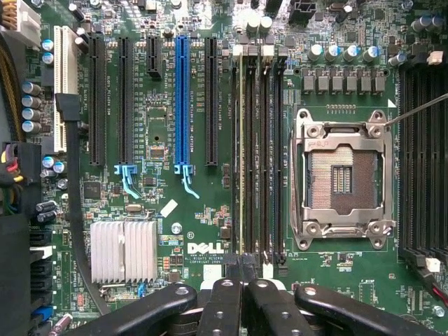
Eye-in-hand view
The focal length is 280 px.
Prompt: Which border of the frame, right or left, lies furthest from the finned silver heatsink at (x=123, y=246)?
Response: right

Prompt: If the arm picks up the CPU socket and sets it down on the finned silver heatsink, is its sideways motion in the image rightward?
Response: no

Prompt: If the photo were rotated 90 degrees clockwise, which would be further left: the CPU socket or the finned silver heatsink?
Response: the finned silver heatsink

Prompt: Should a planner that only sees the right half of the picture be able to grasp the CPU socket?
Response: yes

